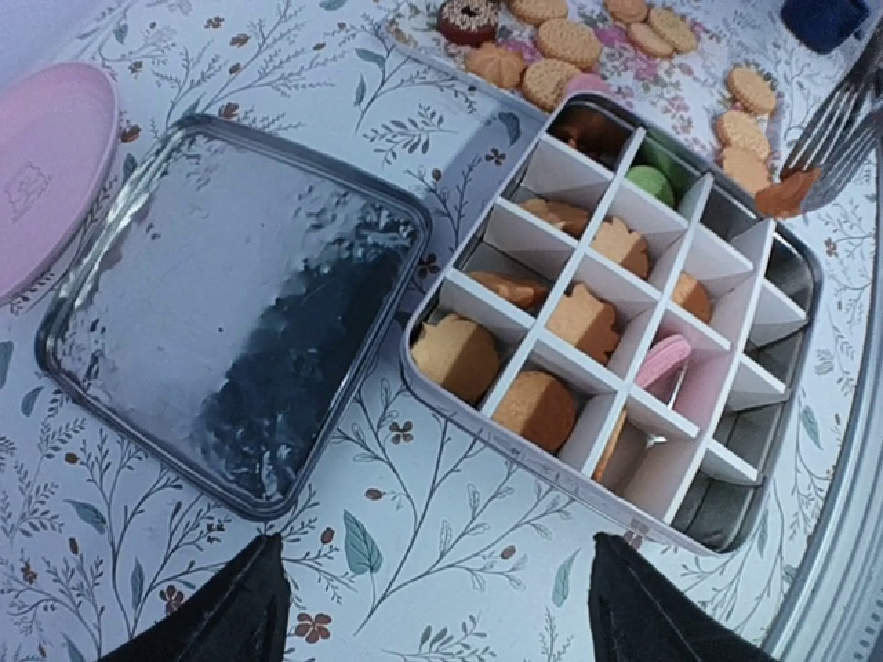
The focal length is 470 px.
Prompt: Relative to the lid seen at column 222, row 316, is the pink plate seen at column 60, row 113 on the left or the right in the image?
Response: left

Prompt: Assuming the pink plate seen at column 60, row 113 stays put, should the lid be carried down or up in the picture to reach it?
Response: up

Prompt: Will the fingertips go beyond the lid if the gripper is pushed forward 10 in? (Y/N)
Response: Y

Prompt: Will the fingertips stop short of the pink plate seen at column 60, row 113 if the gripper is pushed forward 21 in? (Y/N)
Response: N

